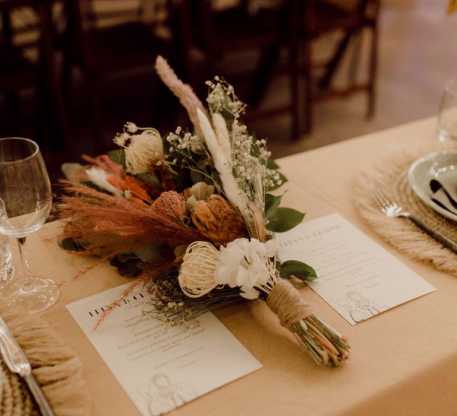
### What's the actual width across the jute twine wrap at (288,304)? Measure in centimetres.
~3.3 centimetres.

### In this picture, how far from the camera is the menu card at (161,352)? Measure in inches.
~37.3 inches.

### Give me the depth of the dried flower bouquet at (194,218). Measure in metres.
~0.990 metres.

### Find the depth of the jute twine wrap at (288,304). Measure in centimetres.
~94.0 centimetres.

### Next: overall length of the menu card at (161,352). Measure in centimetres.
~19.6 centimetres.

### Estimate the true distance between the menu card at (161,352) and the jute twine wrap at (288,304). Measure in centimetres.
~14.2 centimetres.

